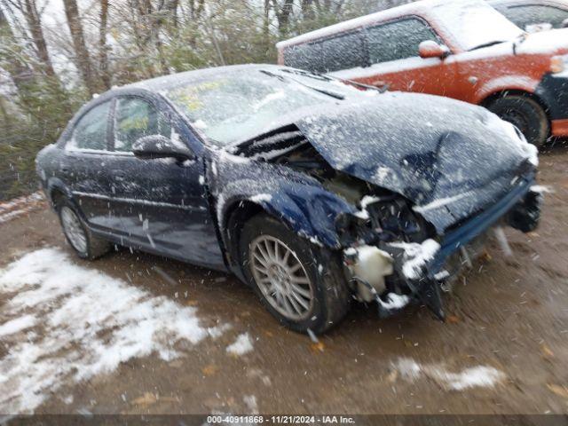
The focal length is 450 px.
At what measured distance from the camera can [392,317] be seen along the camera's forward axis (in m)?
2.86

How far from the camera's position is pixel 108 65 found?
926 cm

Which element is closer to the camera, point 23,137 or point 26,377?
point 26,377

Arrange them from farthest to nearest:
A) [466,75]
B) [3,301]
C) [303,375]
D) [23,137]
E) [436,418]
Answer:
[23,137] > [466,75] > [3,301] > [303,375] > [436,418]

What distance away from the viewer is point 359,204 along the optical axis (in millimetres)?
2385

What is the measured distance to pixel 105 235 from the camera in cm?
423

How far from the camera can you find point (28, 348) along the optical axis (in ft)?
11.0

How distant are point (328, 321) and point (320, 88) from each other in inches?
80.4

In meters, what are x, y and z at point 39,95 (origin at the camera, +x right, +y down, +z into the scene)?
(-4.38, -2.11, 8.13)

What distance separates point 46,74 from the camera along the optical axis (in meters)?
8.38

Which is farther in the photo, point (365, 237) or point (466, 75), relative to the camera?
point (466, 75)

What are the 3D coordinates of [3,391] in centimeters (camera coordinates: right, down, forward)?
(-179, 114, 290)

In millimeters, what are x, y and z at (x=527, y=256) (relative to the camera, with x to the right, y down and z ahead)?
(1753, 310, 3270)

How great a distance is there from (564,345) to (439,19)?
4177 mm

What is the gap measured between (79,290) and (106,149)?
1.33 meters

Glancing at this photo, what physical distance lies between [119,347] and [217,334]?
696 millimetres

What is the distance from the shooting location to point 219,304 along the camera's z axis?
11.2ft

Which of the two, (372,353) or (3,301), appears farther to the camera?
(3,301)

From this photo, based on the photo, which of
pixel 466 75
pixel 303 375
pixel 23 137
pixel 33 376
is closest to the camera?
pixel 303 375

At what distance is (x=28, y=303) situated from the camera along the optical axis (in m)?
4.04

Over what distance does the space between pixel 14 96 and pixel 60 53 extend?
1565mm

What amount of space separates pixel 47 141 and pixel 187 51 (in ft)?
10.8

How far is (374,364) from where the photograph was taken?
8.27ft
